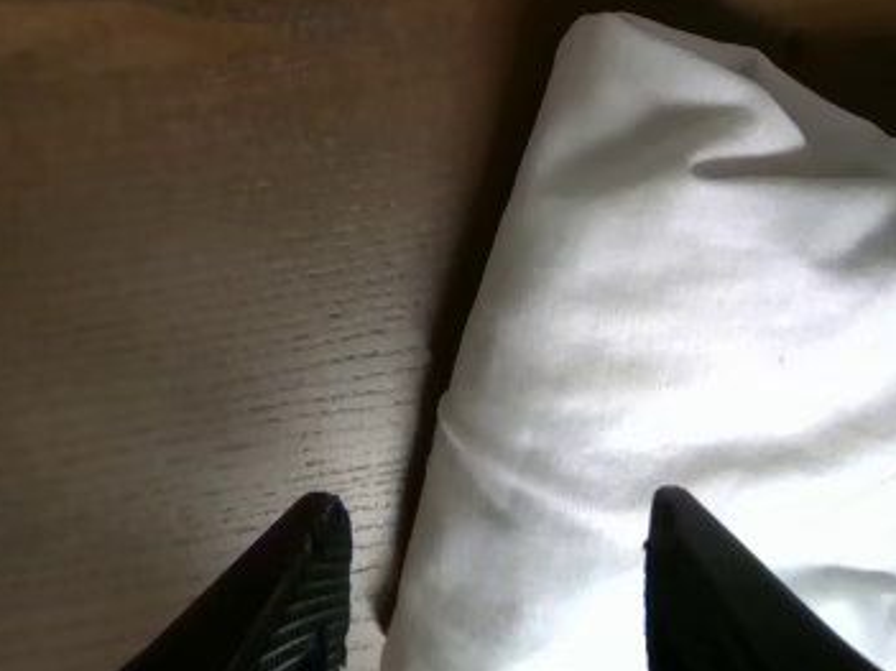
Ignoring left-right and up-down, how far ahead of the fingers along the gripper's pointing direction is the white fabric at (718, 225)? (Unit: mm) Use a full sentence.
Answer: In the pointing direction, the distance still to close between the jaws and the white fabric at (718, 225) is 81 millimetres.
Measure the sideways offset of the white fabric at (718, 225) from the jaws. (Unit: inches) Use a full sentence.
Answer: In the left-right direction, the white fabric at (718, 225) is displaced from the claw by 1.9 inches to the right.
